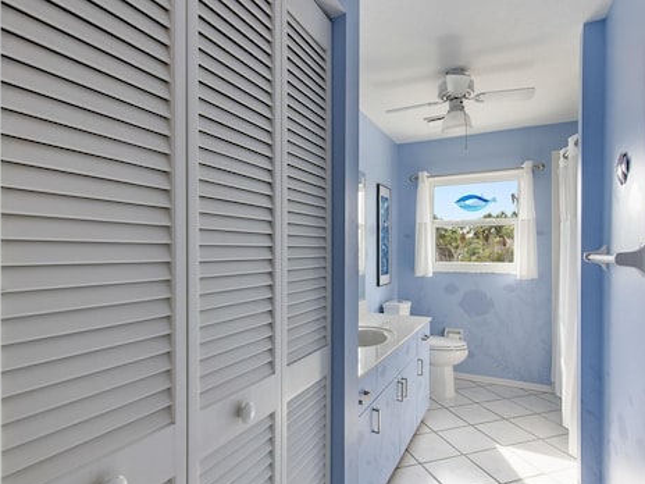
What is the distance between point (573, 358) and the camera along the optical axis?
2.48 meters

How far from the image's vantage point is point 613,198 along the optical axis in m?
1.88

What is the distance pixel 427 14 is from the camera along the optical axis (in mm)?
2074

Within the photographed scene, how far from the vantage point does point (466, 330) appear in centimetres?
404

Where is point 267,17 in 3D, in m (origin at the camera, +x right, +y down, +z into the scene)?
(-0.14, -0.55, 1.03)

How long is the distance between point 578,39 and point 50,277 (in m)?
2.74

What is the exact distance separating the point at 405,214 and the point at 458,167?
697 mm

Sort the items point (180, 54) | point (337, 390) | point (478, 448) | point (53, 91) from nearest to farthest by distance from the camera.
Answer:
point (53, 91) < point (180, 54) < point (337, 390) < point (478, 448)

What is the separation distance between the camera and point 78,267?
594 mm

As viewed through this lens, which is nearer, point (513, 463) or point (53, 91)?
point (53, 91)

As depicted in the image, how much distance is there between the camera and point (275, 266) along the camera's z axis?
106 centimetres

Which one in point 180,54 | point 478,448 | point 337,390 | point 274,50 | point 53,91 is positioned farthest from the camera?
point 478,448

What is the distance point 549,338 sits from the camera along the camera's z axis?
373cm

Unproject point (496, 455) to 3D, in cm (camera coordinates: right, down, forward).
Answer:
(113, 138, 261)

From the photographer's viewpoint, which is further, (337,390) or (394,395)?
(394,395)

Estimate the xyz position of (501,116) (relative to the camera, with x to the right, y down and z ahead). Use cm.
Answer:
(151, -106, 350)

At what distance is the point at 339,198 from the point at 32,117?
0.95 m

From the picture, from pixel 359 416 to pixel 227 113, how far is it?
1.36 m

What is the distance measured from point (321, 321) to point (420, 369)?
1.79m

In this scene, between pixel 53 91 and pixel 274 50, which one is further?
pixel 274 50

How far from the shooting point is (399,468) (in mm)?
2450

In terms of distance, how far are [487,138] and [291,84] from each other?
3319mm

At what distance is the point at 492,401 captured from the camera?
3.52 metres
